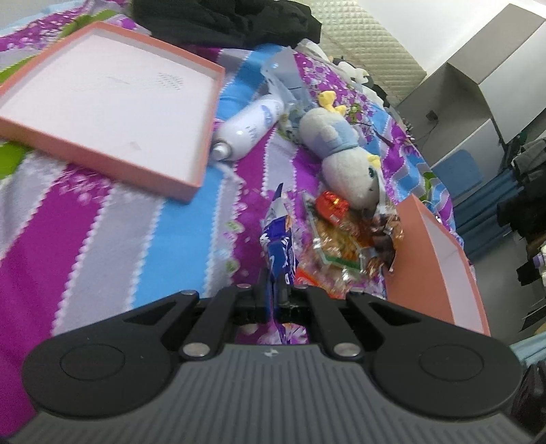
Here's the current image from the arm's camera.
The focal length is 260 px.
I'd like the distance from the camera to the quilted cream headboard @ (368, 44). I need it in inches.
Maybe 60.2 in.

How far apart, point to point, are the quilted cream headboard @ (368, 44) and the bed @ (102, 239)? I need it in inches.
Best guess: 81.4 in.

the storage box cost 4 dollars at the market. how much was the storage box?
the storage box cost 4 dollars.

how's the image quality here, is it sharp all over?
a bit soft, blurry up close

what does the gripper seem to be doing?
it looks like it's reaching over a bed to pick up or sort some of the small items lying there.

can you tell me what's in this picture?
a black gripper hovers over a bed with a colourful striped and patterned cover, with shallow pinkish boxes with white insides, a plush toy and a pile of small items on it.

